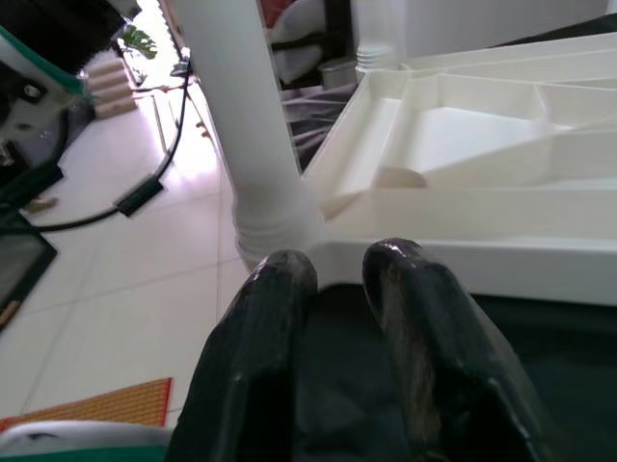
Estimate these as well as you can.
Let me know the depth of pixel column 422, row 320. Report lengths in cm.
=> 6.7cm
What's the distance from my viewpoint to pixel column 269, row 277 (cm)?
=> 7.6cm
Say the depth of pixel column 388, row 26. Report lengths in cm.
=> 40.0cm
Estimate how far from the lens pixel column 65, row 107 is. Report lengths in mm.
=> 219mm
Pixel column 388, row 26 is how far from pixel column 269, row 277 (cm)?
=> 39.9cm
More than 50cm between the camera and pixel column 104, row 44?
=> no
